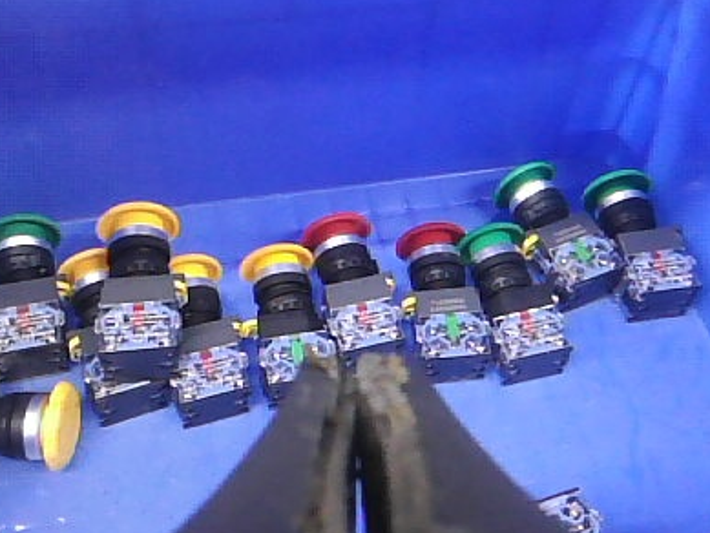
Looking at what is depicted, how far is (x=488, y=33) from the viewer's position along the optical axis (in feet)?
1.469

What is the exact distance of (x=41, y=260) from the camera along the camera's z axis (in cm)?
44.2

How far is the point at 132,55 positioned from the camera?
41.3 cm

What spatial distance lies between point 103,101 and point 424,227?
0.173 meters

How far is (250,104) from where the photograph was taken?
452 mm

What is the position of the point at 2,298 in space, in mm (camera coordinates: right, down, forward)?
(-167, 15, 428)

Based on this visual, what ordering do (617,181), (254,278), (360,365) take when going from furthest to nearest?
(617,181) > (254,278) > (360,365)

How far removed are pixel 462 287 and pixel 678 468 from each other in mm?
130

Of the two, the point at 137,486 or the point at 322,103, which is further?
the point at 322,103

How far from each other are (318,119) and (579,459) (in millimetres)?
213

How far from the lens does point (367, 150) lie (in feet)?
1.633

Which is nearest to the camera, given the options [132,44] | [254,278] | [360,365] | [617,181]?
[360,365]

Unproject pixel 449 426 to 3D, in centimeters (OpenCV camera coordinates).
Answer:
(1.0, 1.7, 9.7)

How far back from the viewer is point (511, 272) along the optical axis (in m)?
0.457

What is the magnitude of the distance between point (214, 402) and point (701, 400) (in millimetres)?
237

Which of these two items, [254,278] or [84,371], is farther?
[254,278]

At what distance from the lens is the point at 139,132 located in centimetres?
45.1

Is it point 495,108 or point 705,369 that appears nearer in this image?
point 705,369

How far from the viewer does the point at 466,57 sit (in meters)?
0.457

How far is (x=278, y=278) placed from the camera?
1.457ft

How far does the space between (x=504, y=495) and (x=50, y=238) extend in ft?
1.361

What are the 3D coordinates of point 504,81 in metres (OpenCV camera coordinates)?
(0.081, -0.100, 0.477)

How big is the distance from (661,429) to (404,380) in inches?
14.29
